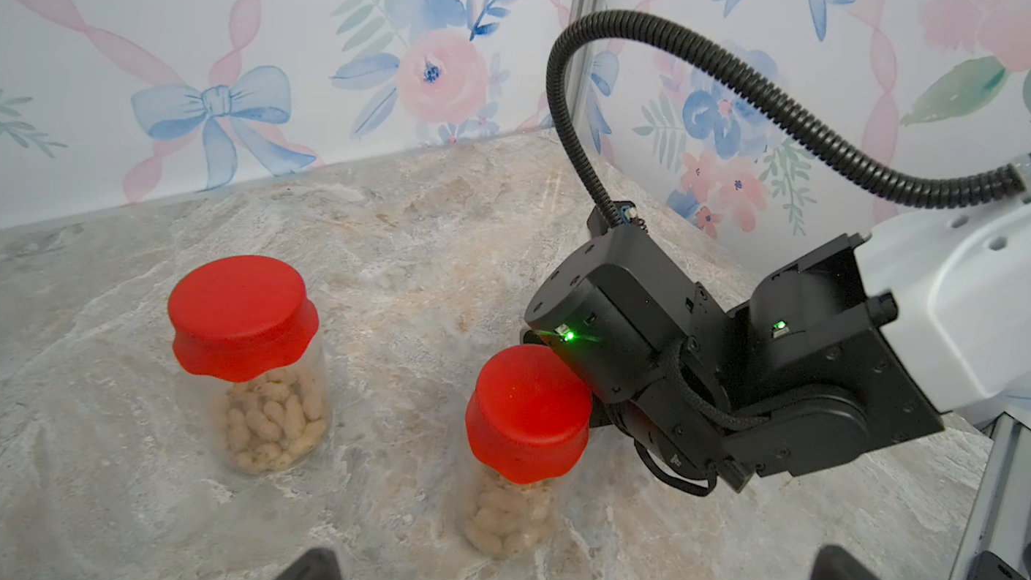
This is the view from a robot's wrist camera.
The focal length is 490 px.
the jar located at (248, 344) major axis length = 13.4 centimetres
